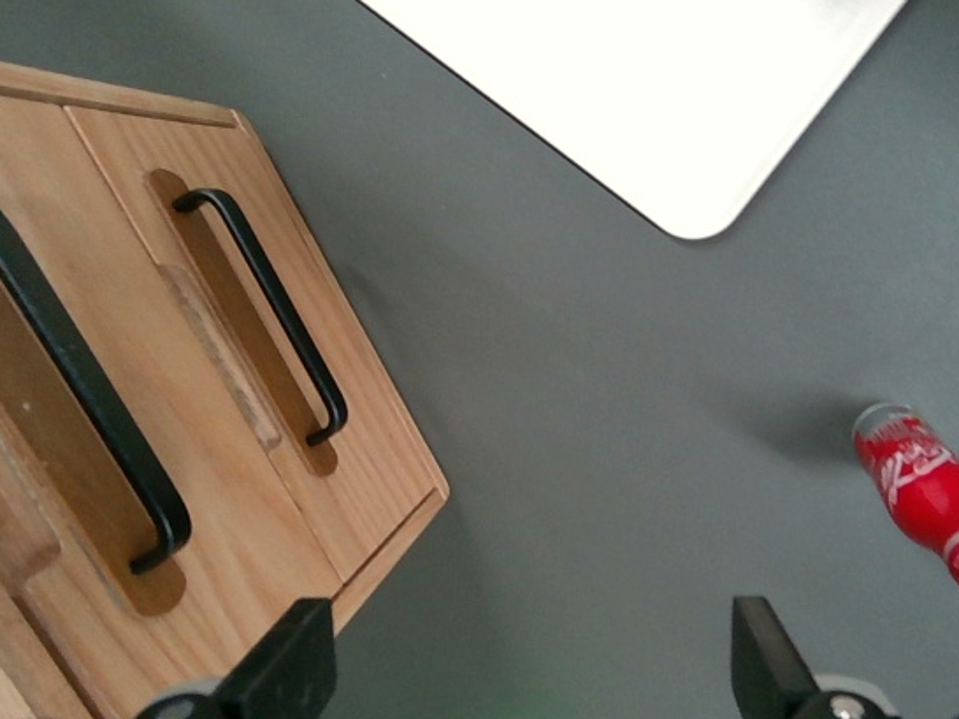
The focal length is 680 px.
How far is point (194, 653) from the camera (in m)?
0.298
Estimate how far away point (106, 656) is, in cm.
26.4
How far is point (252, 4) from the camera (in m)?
0.490
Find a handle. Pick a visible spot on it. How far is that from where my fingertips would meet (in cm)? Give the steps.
Where the fingertips would meet: at (526, 609), depth ≈ 15.5 cm
Handle: at (39, 305), depth ≈ 26.3 cm
Forward = object depth - fingertip depth = 26.3 - 15.5 = 10.8 cm
Right of the fingertips ≈ -19.8 cm
Down from the fingertips ≈ -8.2 cm
Total distance = sqrt(forward^2 + right^2 + down^2) = sqrt(10.8^2 + (-19.8)^2 + (-8.2)^2) = 24.0 cm
